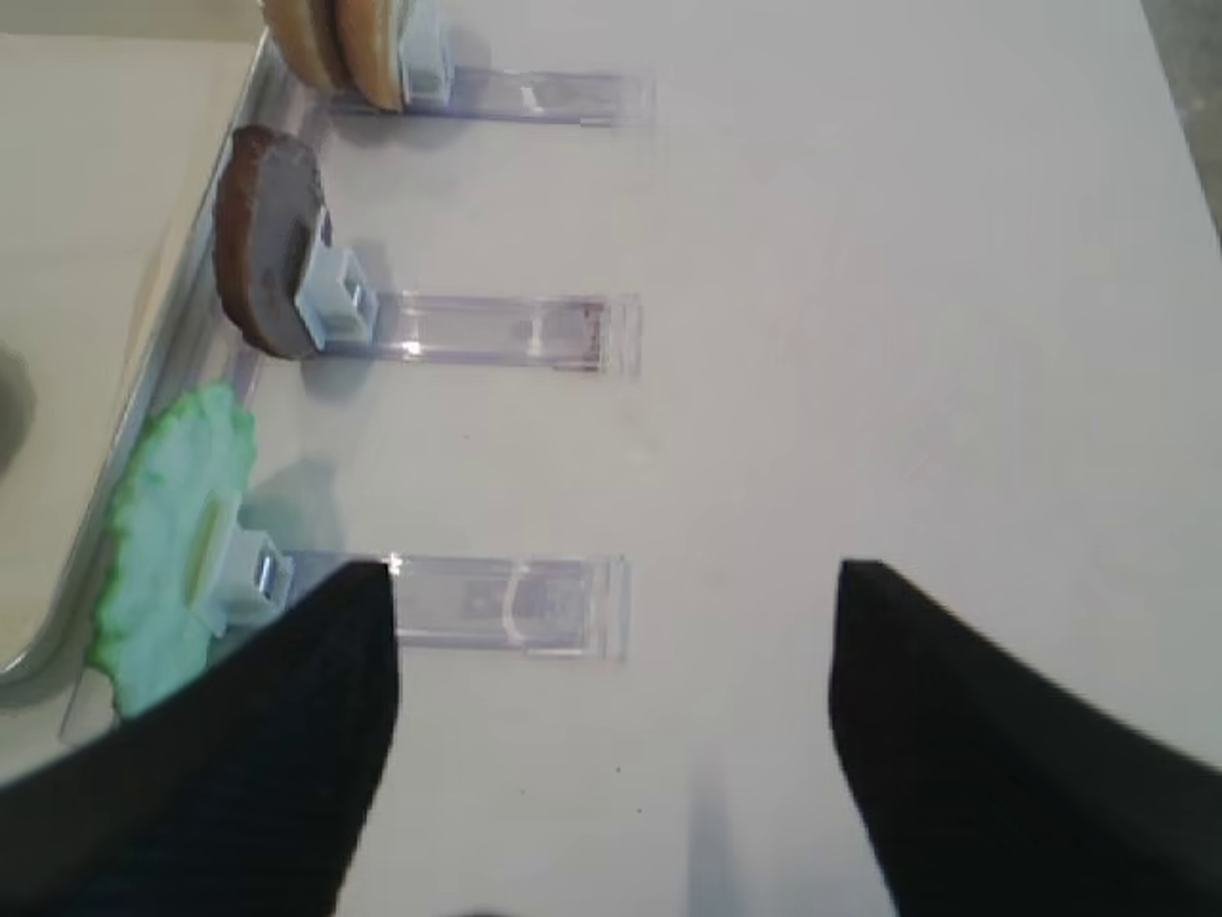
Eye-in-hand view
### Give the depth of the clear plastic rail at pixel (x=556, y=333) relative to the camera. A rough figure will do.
42 cm

